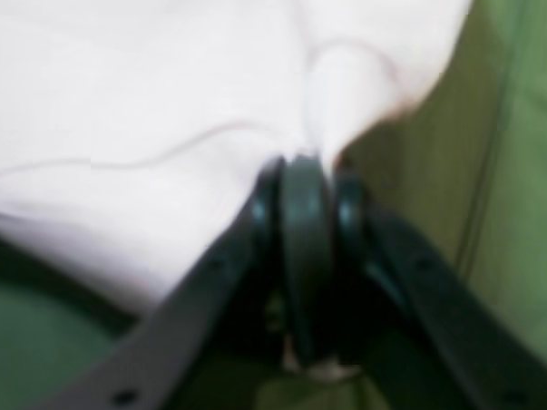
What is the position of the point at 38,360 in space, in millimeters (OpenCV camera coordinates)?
(-106, 71, 235)

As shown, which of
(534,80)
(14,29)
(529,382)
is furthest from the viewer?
(534,80)

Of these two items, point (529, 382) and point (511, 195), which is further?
point (511, 195)

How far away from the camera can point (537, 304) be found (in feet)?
0.89

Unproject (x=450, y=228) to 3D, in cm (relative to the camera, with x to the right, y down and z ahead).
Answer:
(9.9, 1.3, 26.8)

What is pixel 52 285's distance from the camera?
239 mm

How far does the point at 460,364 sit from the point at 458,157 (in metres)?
0.23

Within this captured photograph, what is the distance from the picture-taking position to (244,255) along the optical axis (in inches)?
3.43

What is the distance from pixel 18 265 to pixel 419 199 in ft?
0.66

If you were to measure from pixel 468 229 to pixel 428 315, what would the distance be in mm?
219

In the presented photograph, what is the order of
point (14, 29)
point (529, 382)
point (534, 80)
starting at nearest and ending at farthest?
point (529, 382) → point (14, 29) → point (534, 80)

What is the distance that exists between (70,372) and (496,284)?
0.22 meters

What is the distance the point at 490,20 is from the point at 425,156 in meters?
0.09

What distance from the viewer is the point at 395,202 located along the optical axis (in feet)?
0.87

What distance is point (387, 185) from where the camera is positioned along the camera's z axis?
266mm

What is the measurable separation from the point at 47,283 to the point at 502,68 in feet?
0.88

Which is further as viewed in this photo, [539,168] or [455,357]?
[539,168]

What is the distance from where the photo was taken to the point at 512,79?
0.28m

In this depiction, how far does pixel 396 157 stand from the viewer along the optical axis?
26.8 cm

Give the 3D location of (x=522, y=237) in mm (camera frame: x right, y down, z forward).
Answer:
(144, 19, 273)

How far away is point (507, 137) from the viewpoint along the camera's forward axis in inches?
10.97

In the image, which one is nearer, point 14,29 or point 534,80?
point 14,29

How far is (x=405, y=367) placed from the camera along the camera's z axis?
75 millimetres
